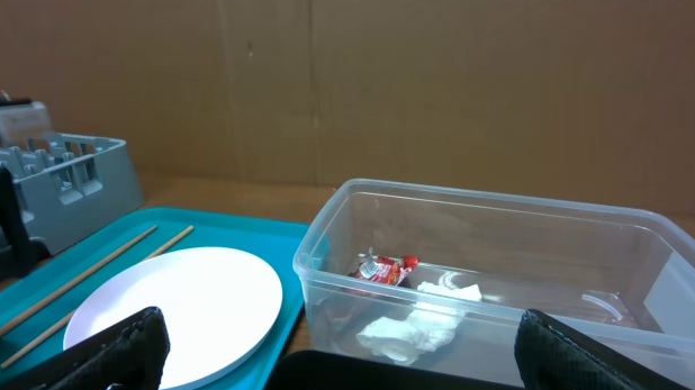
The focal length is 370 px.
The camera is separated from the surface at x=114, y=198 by 0.517 metres.
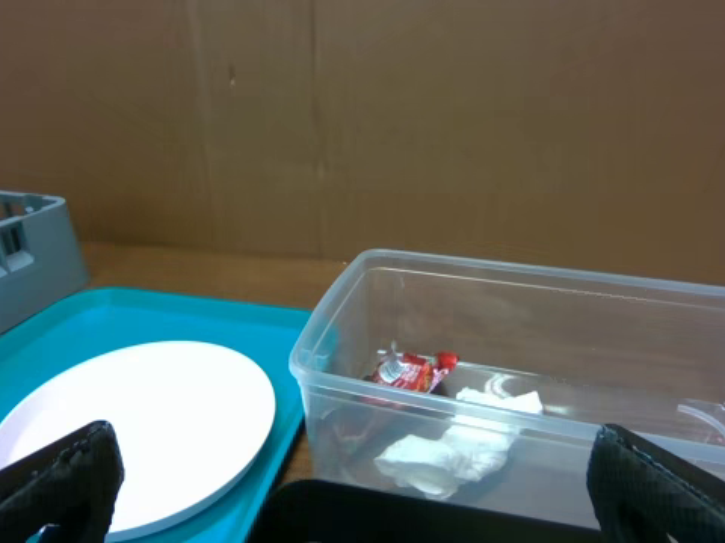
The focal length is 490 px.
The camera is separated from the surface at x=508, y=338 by 0.413 metres.
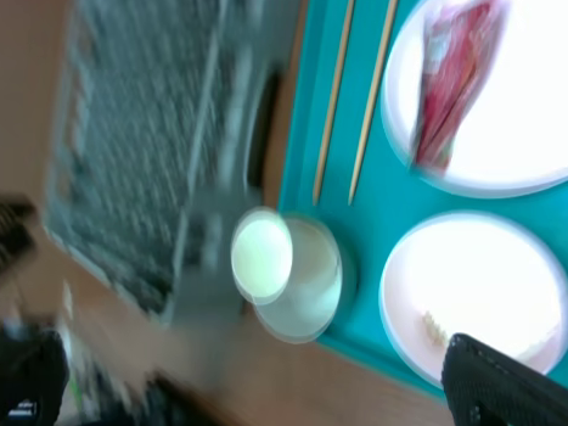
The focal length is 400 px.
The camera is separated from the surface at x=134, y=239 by 0.644 metres.
